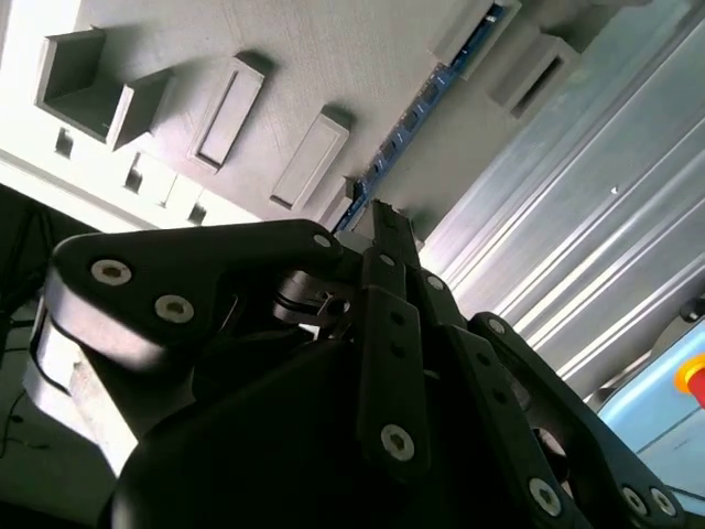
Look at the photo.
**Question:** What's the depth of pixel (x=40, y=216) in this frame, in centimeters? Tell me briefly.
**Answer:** From the lens, pixel (x=40, y=216) is about 111.4 cm away.

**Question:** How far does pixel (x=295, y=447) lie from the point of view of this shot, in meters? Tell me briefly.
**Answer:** The distance from the camera to pixel (x=295, y=447) is 0.066 m.

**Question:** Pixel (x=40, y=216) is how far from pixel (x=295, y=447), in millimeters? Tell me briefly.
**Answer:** Pixel (x=295, y=447) and pixel (x=40, y=216) are 1322 mm apart.

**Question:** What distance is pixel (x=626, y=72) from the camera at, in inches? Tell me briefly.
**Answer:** The camera is separated from pixel (x=626, y=72) by 8.4 in.

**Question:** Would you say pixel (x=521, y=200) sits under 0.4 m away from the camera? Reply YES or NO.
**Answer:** YES

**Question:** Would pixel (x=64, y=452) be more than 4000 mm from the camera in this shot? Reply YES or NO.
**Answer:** NO

